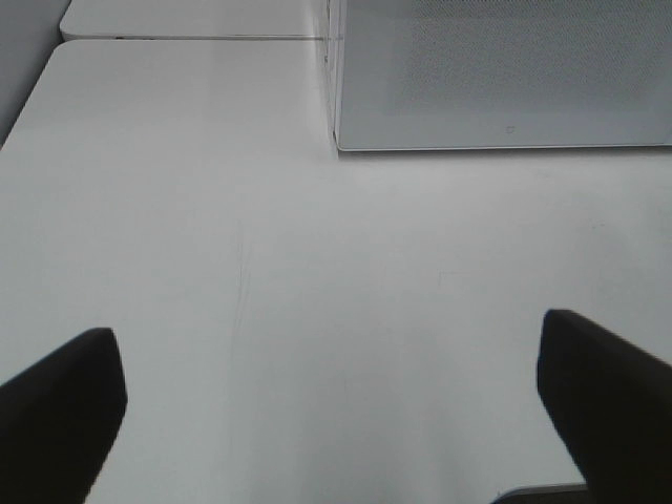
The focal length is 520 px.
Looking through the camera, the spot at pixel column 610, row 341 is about 10 centimeters away.
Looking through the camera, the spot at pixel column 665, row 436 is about 8 centimeters away.
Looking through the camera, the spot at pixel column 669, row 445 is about 8 centimeters away.
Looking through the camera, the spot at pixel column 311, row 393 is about 37 centimeters away.
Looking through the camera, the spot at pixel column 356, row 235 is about 47 centimeters away.
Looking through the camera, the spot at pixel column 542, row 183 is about 51 centimeters away.
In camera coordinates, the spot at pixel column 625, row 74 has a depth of 48 centimeters.
